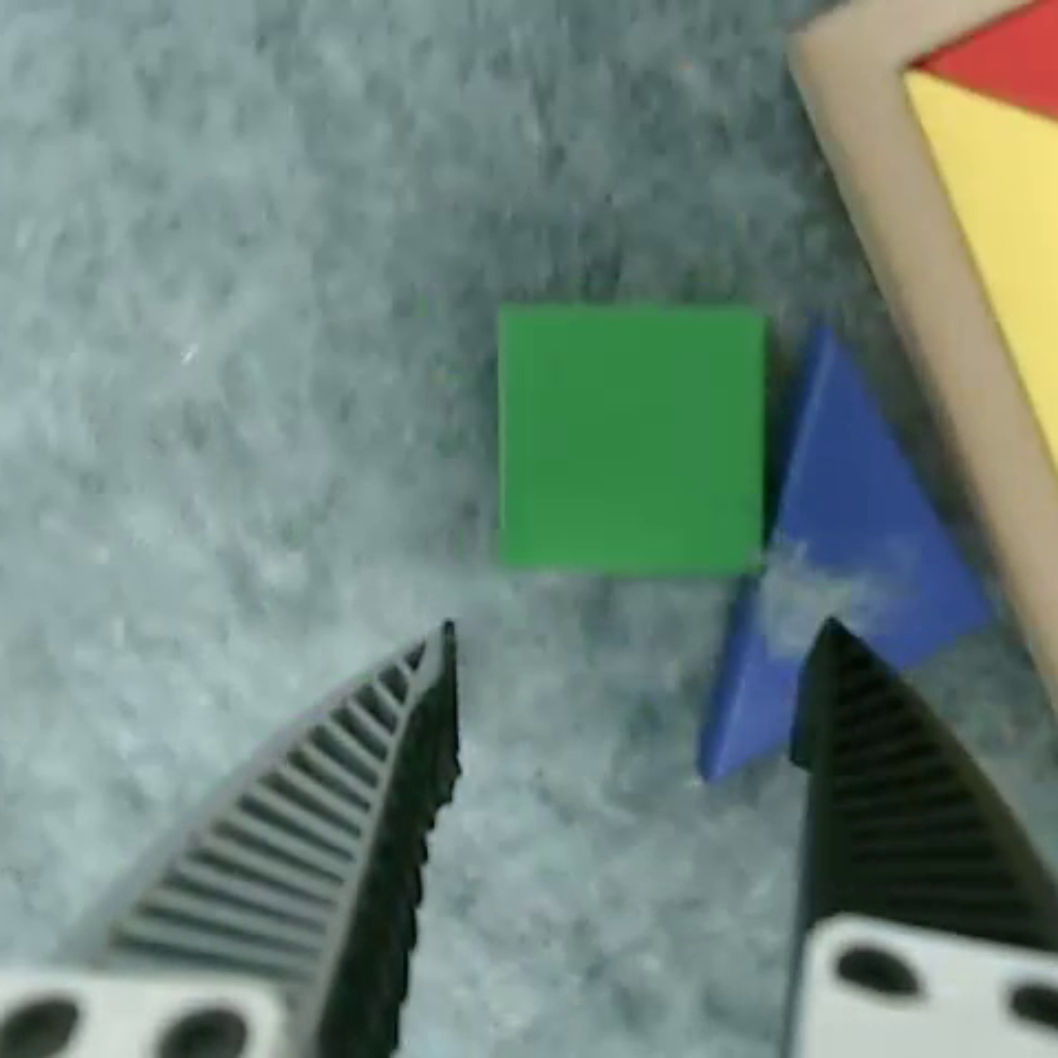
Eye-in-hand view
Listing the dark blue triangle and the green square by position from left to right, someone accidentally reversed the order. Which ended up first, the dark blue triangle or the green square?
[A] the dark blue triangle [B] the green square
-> A
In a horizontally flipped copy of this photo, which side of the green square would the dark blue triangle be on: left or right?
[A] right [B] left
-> B
